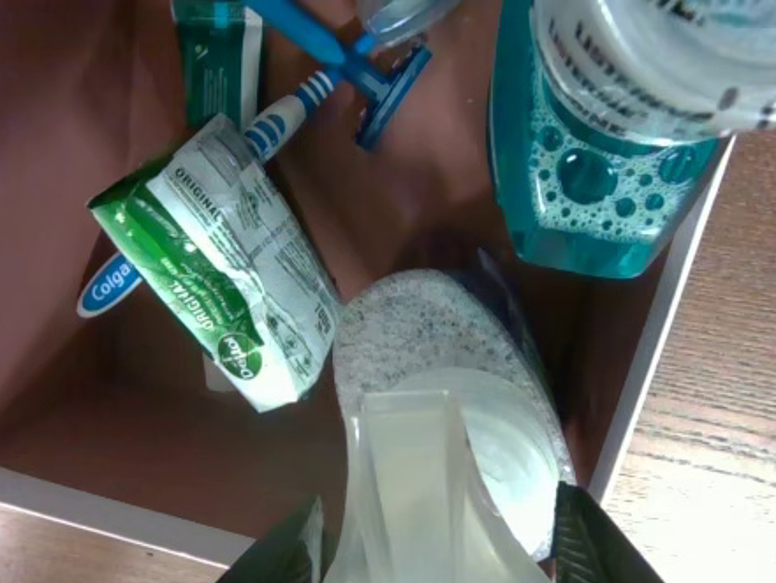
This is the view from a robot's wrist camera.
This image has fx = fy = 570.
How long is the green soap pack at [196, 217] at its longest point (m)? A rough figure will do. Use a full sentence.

The true length of the green soap pack at [196, 217], not its pixel size, is 0.08 meters.

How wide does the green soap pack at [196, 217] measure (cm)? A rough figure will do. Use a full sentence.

The physical width of the green soap pack at [196, 217] comes out to 5 centimeters.

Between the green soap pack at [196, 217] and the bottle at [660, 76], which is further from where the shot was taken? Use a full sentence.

In terms of distance to the camera, between the bottle at [660, 76] and the green soap pack at [196, 217] the larger belongs to the green soap pack.

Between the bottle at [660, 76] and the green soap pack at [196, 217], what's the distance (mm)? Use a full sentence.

The green soap pack at [196, 217] lies at a distance from the bottle at [660, 76] of about 142 millimeters.

